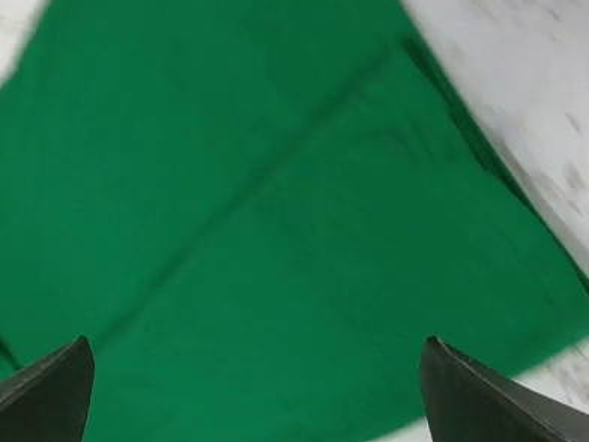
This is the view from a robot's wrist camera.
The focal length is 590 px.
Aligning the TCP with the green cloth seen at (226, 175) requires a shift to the left.
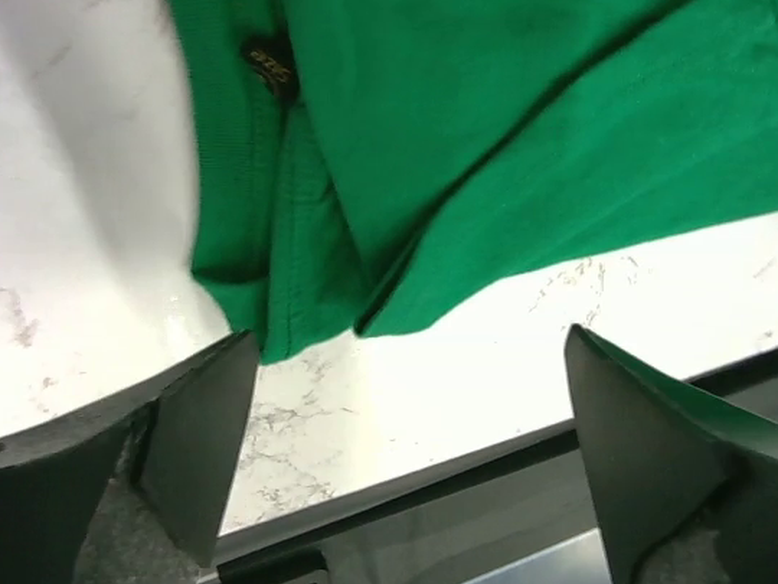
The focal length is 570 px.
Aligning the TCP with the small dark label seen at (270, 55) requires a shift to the left.
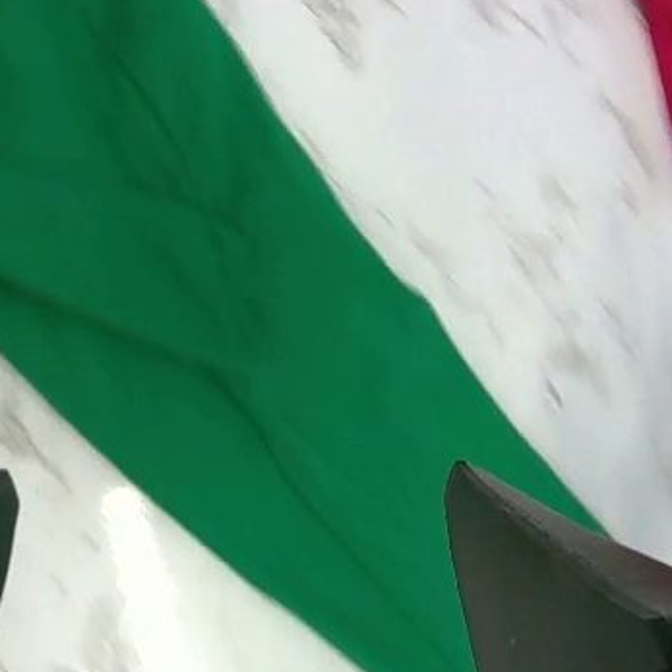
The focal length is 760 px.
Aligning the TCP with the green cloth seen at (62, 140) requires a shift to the left.
